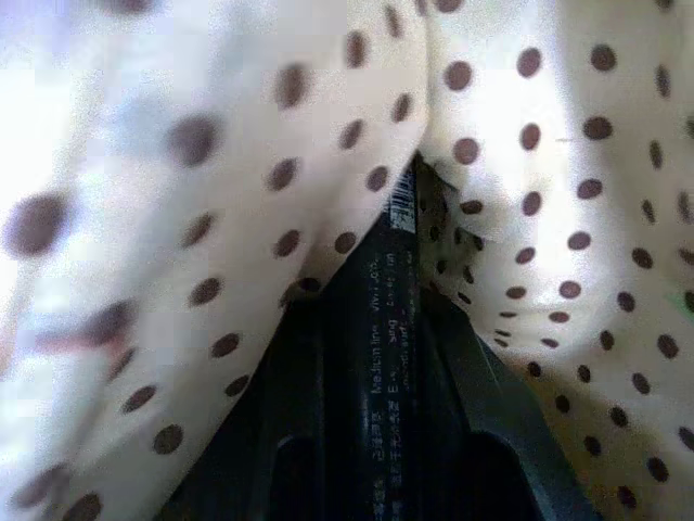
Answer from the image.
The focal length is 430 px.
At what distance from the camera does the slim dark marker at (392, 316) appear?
Maybe 71 millimeters.
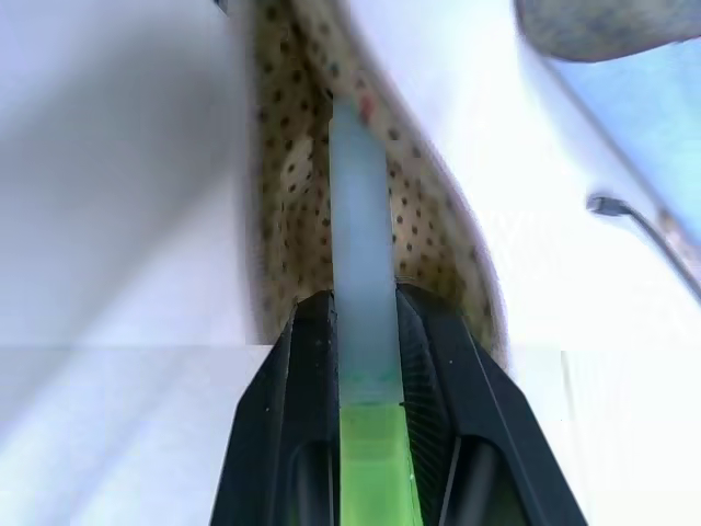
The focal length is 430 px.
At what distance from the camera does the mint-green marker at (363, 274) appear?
Maybe 95 millimeters.
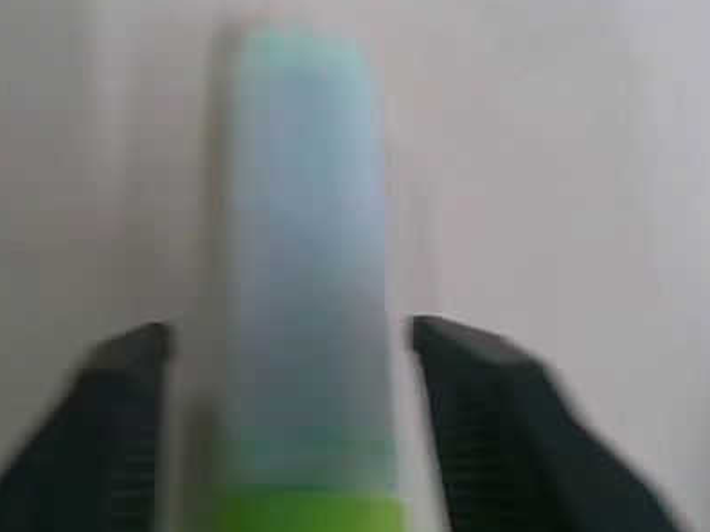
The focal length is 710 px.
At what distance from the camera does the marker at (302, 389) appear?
Maybe 97 millimeters.
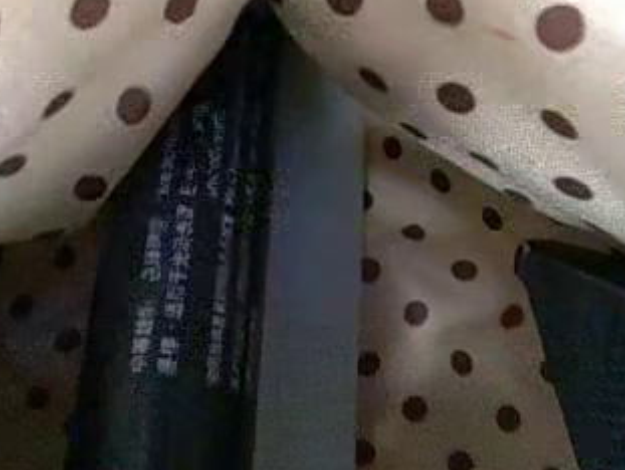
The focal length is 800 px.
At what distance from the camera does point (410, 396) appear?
Maybe 114 millimeters.
